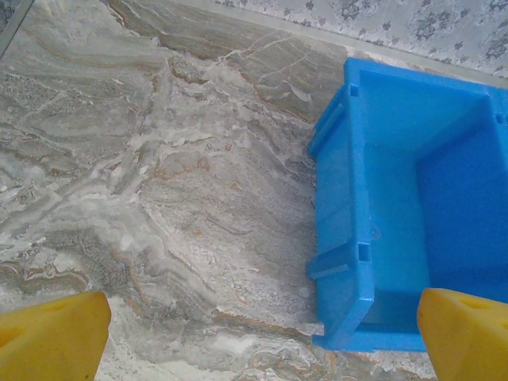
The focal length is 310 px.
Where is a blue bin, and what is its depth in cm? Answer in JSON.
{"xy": [408, 147], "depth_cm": 37.3}
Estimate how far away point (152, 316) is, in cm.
27.4
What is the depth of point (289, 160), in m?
0.354
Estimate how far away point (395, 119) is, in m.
0.327
